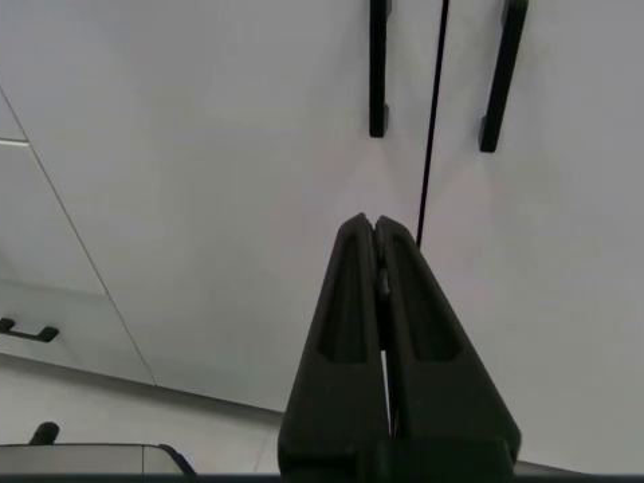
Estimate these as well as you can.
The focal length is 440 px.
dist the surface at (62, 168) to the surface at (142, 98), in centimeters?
approx 14.2 centimeters

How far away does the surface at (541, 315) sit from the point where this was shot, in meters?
The camera is 0.418 meters from the surface at (541, 315).

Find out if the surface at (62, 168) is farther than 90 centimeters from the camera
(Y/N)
N.

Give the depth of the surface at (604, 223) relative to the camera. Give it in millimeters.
About 338 millimeters.

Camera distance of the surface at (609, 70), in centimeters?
That's 26.9 centimeters.

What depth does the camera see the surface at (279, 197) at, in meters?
Estimated at 0.410 meters.

